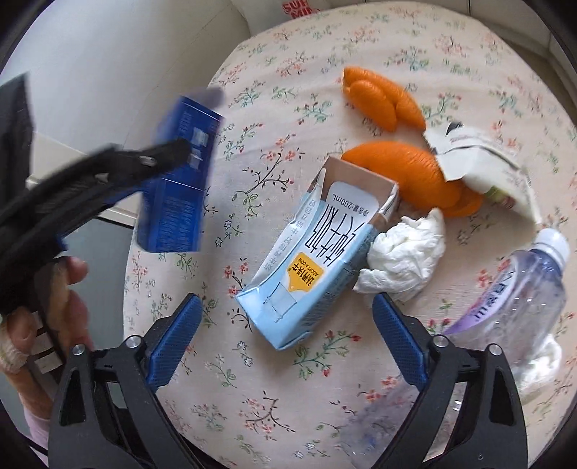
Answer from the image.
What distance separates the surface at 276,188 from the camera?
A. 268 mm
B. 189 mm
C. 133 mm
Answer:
B
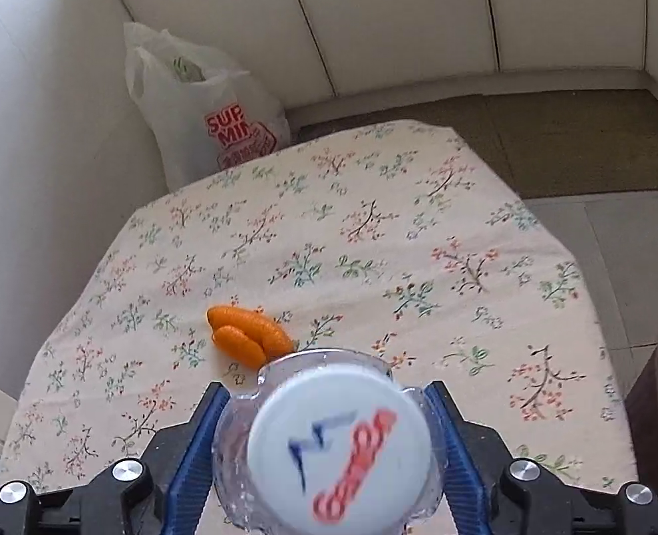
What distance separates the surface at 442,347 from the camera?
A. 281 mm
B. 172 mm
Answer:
A
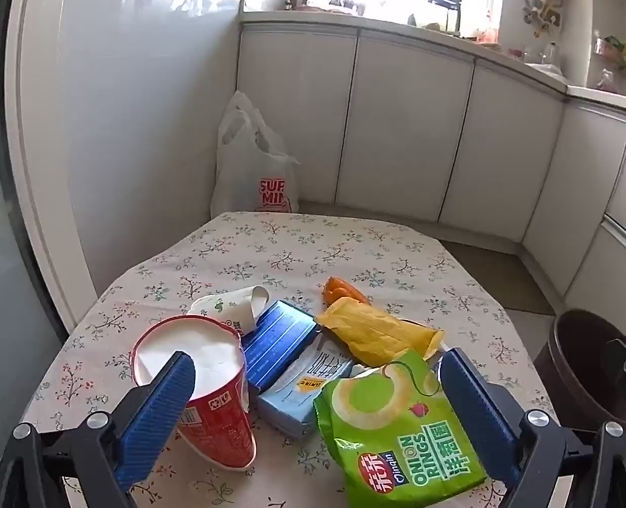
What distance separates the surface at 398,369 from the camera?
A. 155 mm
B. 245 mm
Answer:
B
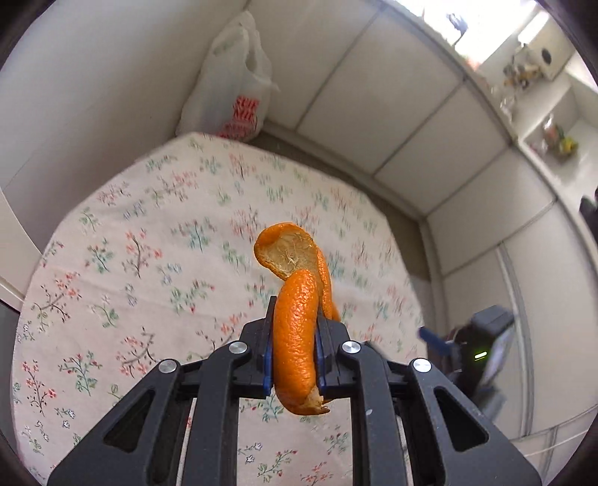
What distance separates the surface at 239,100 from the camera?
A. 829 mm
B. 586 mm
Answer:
B
